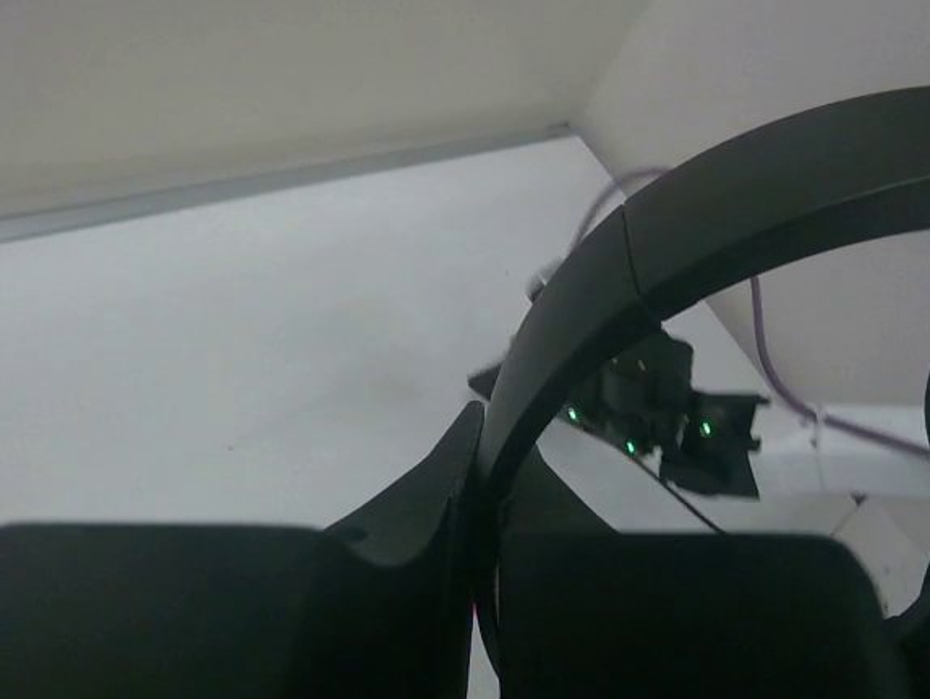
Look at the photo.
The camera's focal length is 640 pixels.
In the photo, the headphones seen at (898,162) is found to the right of the gripper.
